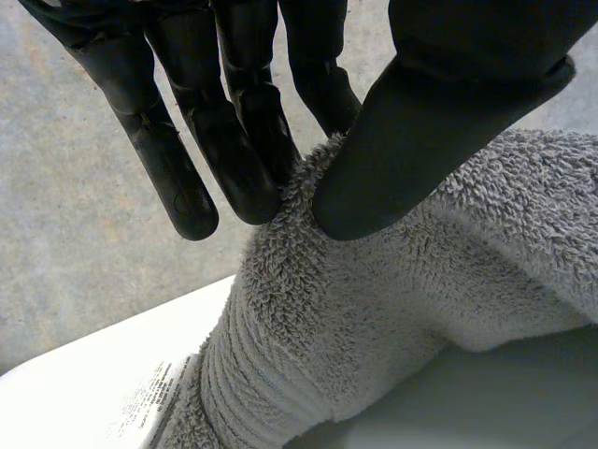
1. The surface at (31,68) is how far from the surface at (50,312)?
about 383 mm
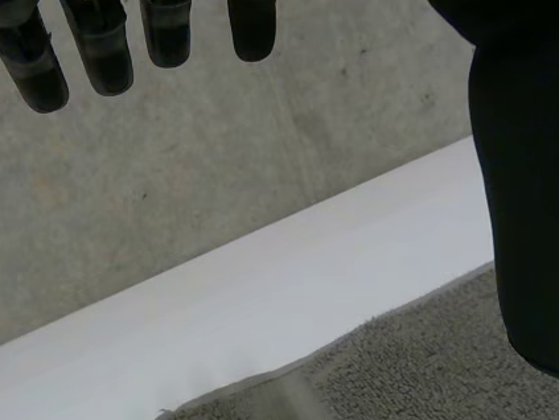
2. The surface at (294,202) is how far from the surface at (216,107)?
about 162 mm
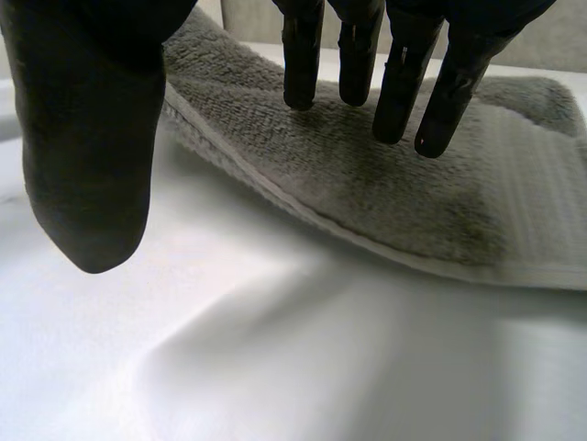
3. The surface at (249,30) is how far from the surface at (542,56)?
about 631 mm
